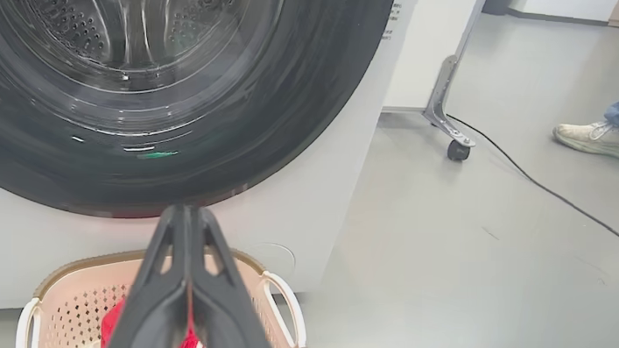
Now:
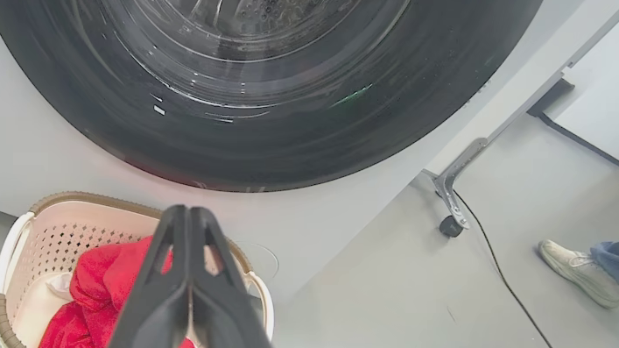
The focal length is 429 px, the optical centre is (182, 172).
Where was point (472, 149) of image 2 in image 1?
[446, 70]
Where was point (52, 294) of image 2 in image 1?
out of view
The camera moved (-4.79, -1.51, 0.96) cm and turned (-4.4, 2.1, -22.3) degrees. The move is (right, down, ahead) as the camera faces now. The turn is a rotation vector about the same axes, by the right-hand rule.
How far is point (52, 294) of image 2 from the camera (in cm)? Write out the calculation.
Same point in image 1: out of view, so can't triangulate
Depth by eye ~ 55.0 cm
